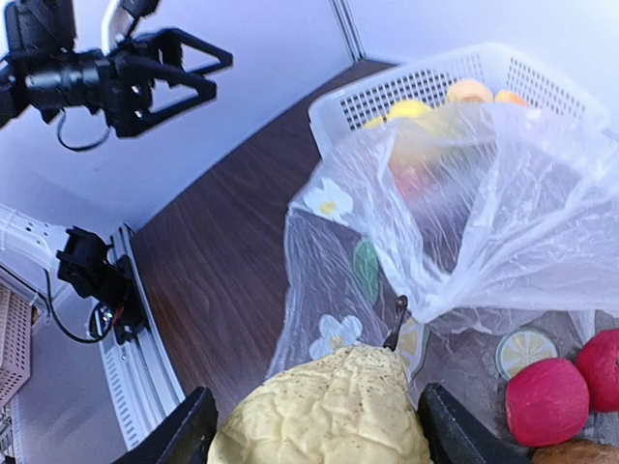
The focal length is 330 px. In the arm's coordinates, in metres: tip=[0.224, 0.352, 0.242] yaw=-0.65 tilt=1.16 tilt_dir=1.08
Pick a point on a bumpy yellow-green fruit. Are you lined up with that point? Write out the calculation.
Bumpy yellow-green fruit: at (340, 408)
Where the gripper would land if lowered vertically: (319, 405)
Error right in the image ≈ 0.013 m
Error up in the image ≈ -0.005 m
Image right, in the arm's axes = (cos(yaw), sin(yaw)) = (cos(-0.65), sin(-0.65)) = (0.796, -0.605)
Image up, in the arm's axes = (-sin(yaw), cos(yaw)) = (0.605, 0.796)
Move = error right * image right + error up * image up = 0.013 * (0.796, -0.605) + (-0.005) * (0.605, 0.796) = (0.007, -0.012) m
Target = tip + move = (0.224, 0.352) + (0.007, -0.012) = (0.231, 0.340) m
Distance to move = sqrt(0.007^2 + (-0.012)^2) = 0.014 m
Lined up (within 0.02 m)? 0.014 < 0.02, so yes
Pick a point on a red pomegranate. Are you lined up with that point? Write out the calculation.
Red pomegranate: at (546, 405)
Where the gripper would land if lowered vertically: (319, 405)
Error right in the image ≈ 0.122 m
Error up in the image ≈ -0.002 m
Image right, in the arm's axes = (cos(yaw), sin(yaw)) = (cos(-0.65), sin(-0.65)) = (0.796, -0.605)
Image up, in the arm's axes = (-sin(yaw), cos(yaw)) = (0.605, 0.796)
Move = error right * image right + error up * image up = 0.122 * (0.796, -0.605) + (-0.002) * (0.605, 0.796) = (0.096, -0.075) m
Target = tip + move = (0.224, 0.352) + (0.096, -0.075) = (0.320, 0.277) m
Distance to move = sqrt(0.096^2 + (-0.075)^2) = 0.122 m
Lined up (within 0.02 m)? 0.122 >= 0.02, so no
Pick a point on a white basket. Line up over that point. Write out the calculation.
White basket: at (340, 111)
Where the gripper would land if lowered vertically: (319, 405)
Error right in the image ≈ -0.008 m, after correcting for the viewing angle (in raw pixels, the point is right of the landing spot)
Error up in the image ≈ 0.422 m
Image right, in the arm's axes = (cos(yaw), sin(yaw)) = (cos(-0.65), sin(-0.65)) = (0.796, -0.605)
Image up, in the arm's axes = (-sin(yaw), cos(yaw)) = (0.605, 0.796)
Move = error right * image right + error up * image up = -0.008 * (0.796, -0.605) + 0.422 * (0.605, 0.796) = (0.249, 0.341) m
Target = tip + move = (0.224, 0.352) + (0.249, 0.341) = (0.473, 0.693) m
Distance to move = sqrt(0.249^2 + 0.341^2) = 0.422 m
Lined up to begin with (within 0.02 m)? 0.422 >= 0.02, so no
